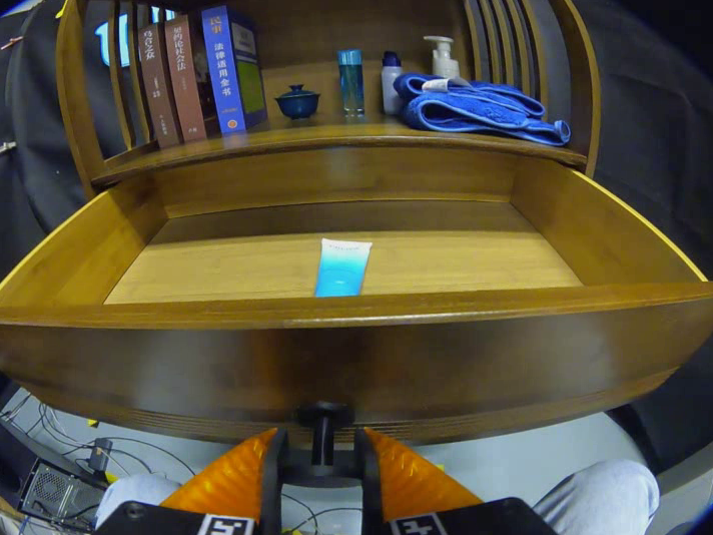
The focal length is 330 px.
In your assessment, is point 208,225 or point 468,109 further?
point 208,225

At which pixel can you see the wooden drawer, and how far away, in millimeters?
(346,371), 113 millimeters

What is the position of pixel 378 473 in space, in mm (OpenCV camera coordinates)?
(9, 77, 88)

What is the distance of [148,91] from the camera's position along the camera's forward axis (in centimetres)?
32.7

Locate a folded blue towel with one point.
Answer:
(482, 108)

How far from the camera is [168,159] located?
26.5 cm

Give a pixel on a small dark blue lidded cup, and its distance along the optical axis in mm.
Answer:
(297, 101), 424 mm

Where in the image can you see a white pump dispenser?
(444, 55)

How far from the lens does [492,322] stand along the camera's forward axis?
4.00 inches

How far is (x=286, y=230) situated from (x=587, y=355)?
0.30 meters

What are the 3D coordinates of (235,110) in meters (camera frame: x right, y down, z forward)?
(-0.160, -0.261, 0.392)

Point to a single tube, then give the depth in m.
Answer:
[342,266], 0.283 m

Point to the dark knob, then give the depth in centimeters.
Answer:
[323,421], 12.1 centimeters

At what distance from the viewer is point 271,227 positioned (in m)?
0.35

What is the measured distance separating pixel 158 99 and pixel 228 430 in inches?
18.65

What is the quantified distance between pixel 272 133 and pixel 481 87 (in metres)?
0.24

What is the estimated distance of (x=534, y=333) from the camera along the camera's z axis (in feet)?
0.35

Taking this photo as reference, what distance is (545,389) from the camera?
12.8cm

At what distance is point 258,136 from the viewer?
1.022 feet

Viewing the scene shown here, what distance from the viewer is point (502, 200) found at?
15.64 inches

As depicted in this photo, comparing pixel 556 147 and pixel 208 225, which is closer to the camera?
pixel 556 147

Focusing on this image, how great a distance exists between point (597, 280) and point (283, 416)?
0.919ft
